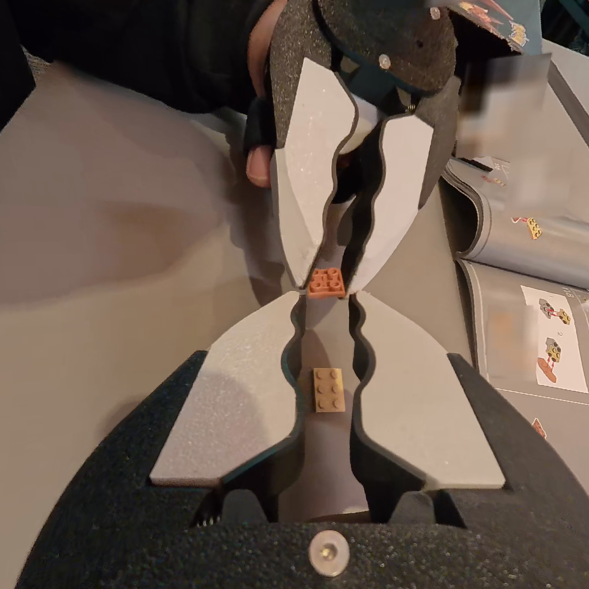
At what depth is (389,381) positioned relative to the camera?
0.267ft

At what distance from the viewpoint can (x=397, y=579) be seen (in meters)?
0.04

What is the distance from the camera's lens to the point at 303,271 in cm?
14.3

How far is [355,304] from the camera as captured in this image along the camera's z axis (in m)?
0.12

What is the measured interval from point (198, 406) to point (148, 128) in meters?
0.24

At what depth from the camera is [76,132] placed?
0.25 meters

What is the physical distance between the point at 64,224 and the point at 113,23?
0.437 ft

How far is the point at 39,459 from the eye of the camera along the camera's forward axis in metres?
0.14

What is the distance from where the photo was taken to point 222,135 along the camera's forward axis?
276 mm

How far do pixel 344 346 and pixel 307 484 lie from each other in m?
0.08

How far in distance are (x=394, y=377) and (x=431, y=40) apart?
16.4 centimetres

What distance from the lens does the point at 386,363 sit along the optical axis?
0.09m

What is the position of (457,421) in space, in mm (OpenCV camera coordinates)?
(37, 29, 69)

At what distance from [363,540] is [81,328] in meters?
0.17

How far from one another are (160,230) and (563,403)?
0.28m

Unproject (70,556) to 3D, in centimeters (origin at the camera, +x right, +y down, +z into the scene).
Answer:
(-3.4, 4.1, 5.3)

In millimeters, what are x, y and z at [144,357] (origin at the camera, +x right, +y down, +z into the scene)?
(-72, 33, 172)

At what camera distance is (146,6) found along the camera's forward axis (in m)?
0.23
